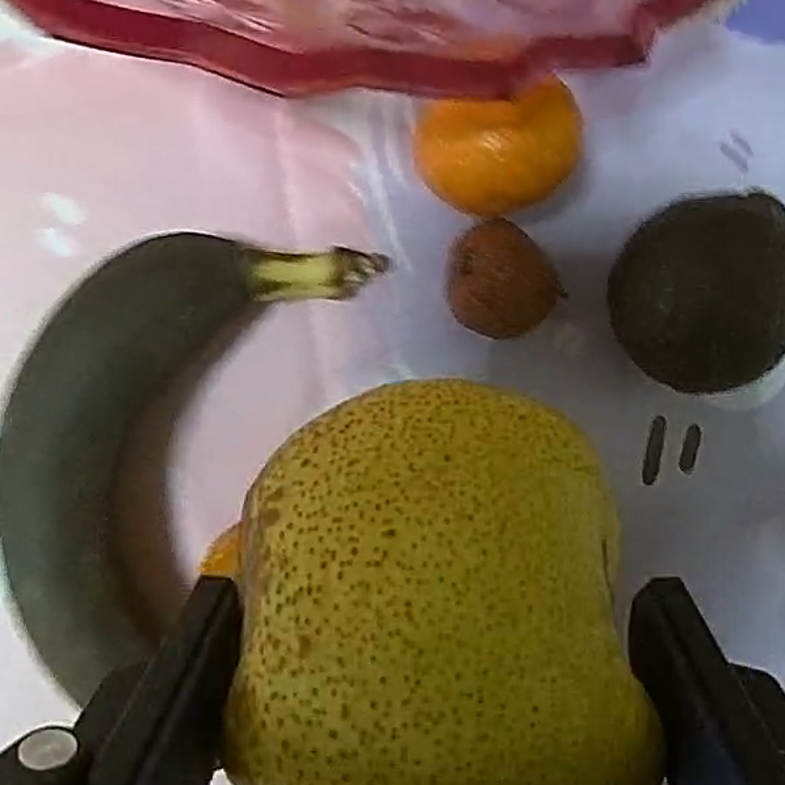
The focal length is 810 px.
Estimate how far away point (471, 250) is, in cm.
20.7
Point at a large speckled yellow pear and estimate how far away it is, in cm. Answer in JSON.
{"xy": [435, 645], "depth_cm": 8.0}
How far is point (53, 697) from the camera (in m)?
0.18
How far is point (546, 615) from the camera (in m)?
0.08
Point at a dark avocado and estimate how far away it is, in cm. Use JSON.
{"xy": [710, 293], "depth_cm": 19.9}
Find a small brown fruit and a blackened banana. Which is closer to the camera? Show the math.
Small brown fruit: pixel (500, 280), depth ≈ 20.4 cm
Blackened banana: pixel (93, 408), depth ≈ 16.6 cm
Depths: 16.6 < 20.4
Closer to the camera: blackened banana
